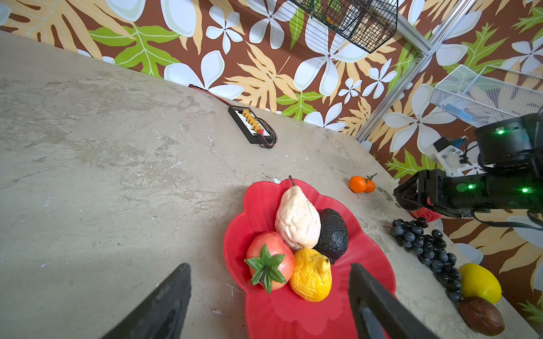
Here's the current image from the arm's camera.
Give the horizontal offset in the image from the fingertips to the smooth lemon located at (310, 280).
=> 50 mm right
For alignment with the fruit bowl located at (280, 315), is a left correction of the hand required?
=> Nope
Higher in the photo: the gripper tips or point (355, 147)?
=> Point (355, 147)
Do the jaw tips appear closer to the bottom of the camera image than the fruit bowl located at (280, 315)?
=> Nope
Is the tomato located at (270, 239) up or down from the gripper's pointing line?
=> Down
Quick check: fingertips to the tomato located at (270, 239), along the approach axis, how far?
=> 106 mm
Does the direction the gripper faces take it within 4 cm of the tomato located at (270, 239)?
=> Nope
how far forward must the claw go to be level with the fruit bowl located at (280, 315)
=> 65 mm
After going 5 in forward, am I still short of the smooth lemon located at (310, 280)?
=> Nope
